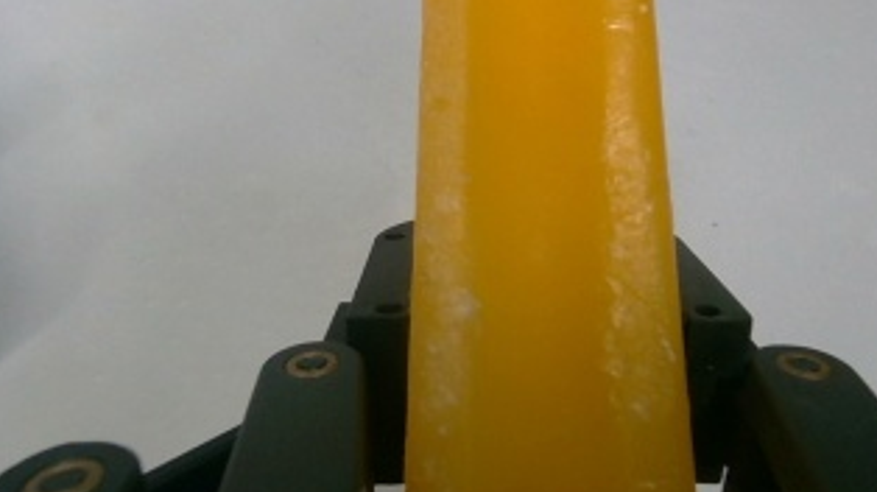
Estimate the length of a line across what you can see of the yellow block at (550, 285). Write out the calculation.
Actual size ≈ 3.3 cm
Endpoints: (414, 285), (677, 285)
Size in the image = 677 - 414 = 263 px
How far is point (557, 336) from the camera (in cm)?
7.3
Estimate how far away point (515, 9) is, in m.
0.084
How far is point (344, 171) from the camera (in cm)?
18.4
